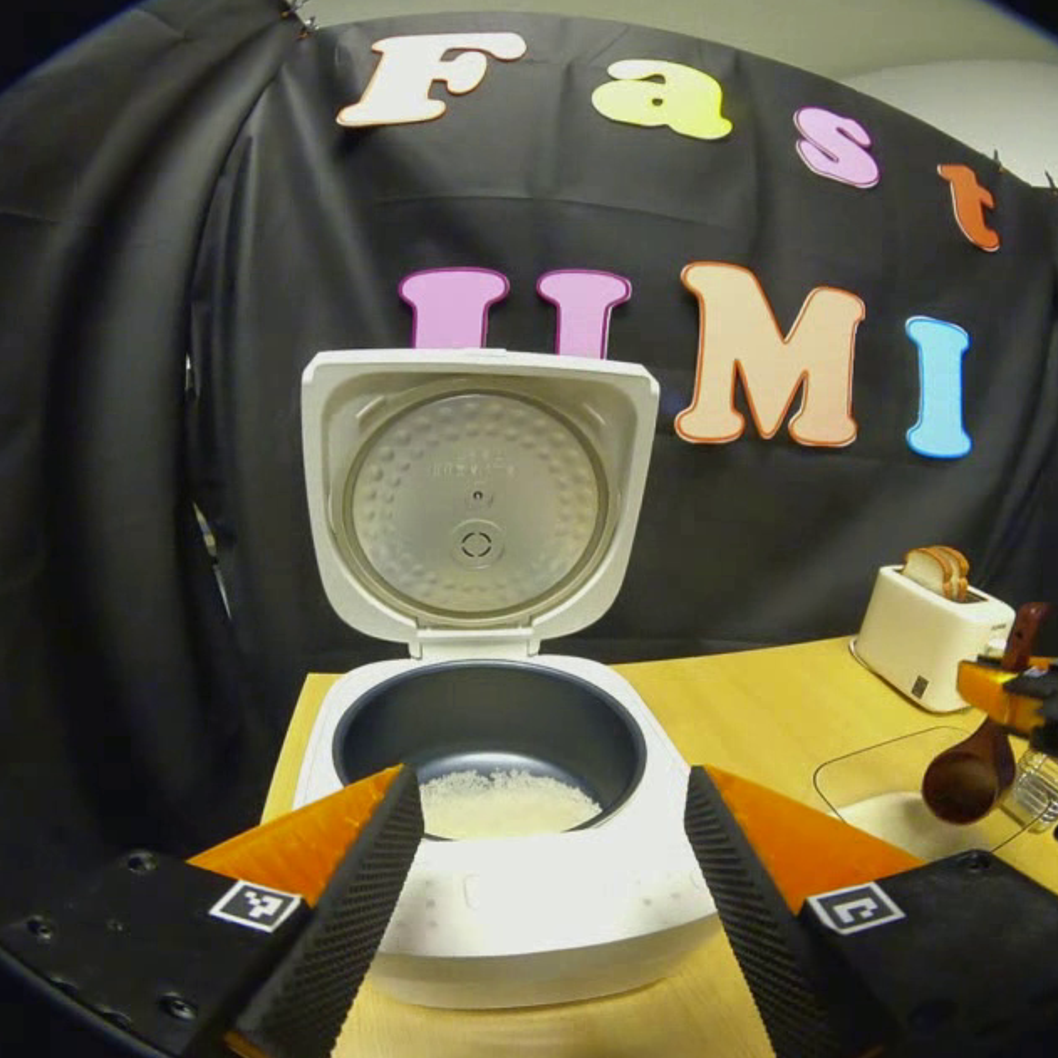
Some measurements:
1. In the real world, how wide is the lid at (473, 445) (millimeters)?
223mm.
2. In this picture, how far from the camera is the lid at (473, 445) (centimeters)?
32.7cm.
